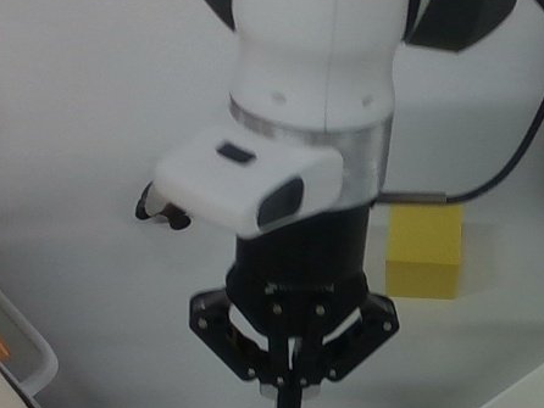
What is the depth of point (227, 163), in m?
0.537
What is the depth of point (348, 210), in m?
0.599
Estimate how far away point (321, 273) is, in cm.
60.3
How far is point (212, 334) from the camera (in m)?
0.643
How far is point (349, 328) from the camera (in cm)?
68.2
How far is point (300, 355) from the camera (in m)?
0.657
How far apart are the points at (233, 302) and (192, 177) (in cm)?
11.9
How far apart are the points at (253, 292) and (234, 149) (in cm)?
11.3
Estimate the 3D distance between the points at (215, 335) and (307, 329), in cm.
5.5
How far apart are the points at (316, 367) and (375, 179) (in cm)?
14.1
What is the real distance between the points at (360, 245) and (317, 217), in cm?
3.7
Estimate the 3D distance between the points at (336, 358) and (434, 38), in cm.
20.2
